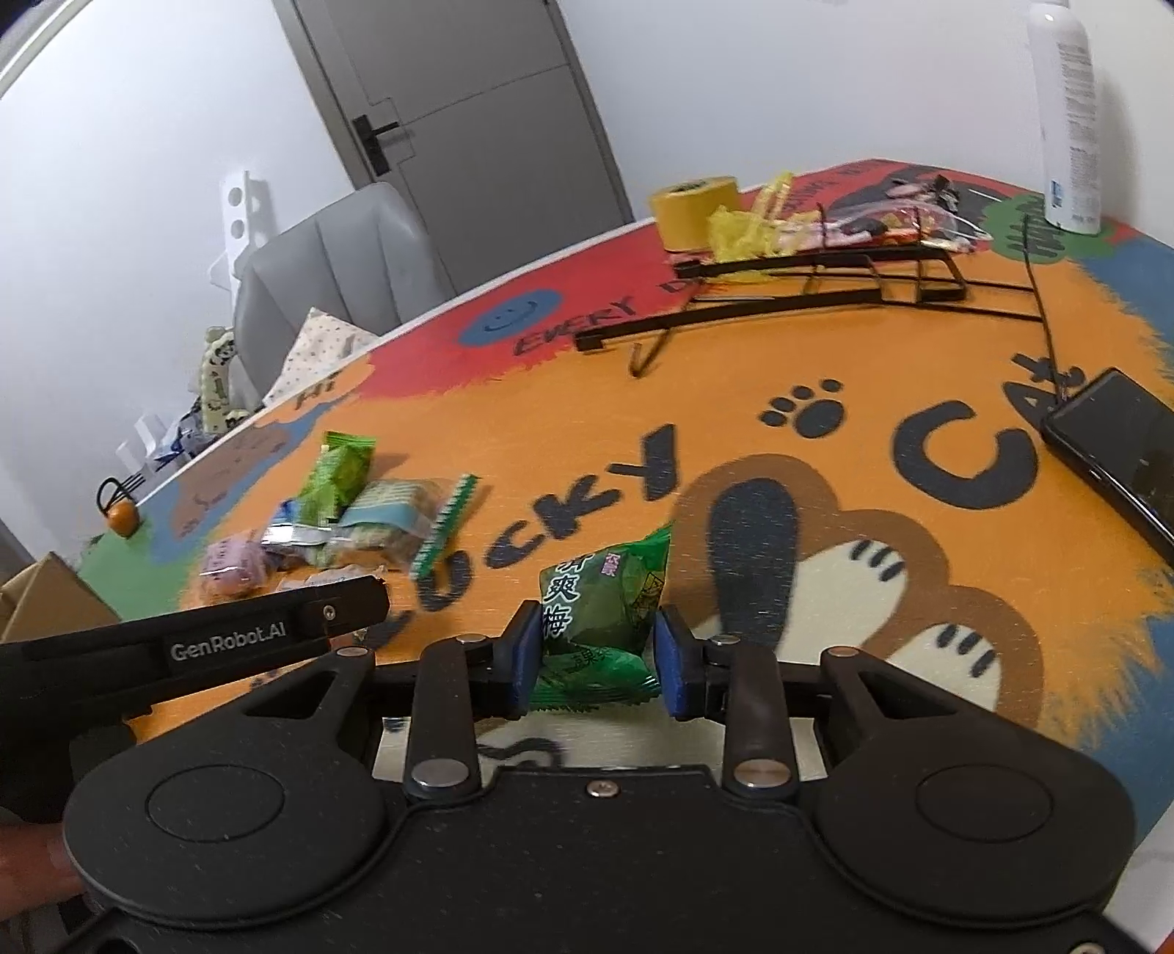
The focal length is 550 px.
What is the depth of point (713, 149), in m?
1.08
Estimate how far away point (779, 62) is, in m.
0.69
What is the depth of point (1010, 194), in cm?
38.2
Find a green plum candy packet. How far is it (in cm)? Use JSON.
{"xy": [336, 478], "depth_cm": 29.7}
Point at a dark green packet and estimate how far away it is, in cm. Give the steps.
Pixel: (601, 597)
Edges: (594, 706), (605, 547)
Span in pixels = sqrt((605 - 594)^2 + (706 - 547)^2) = 159 px
Real span: about 4.0 cm
Depth = focal length * real span / span in pixels = 550 * 4.0 / 159 = 13.8 cm
